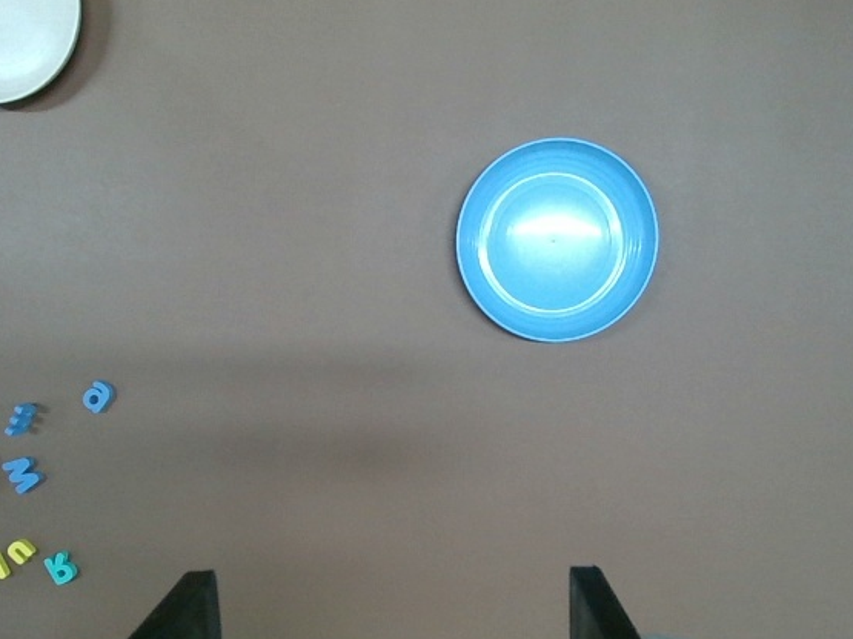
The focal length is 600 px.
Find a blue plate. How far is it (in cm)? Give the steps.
Position in the image: (557, 234)
Opposite edges: (557, 139), (557, 341)
Apparent size = 341 − 139 = 202 px
Actual size ≈ 19.7 cm
Depth = focal length × actual size ÷ apparent size = 600 × 19.7 ÷ 202 = 58.5 cm
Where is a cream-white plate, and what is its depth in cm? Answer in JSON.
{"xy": [6, 39], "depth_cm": 59.4}
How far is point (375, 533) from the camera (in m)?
0.66
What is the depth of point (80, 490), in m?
0.67
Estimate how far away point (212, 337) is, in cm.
63.3
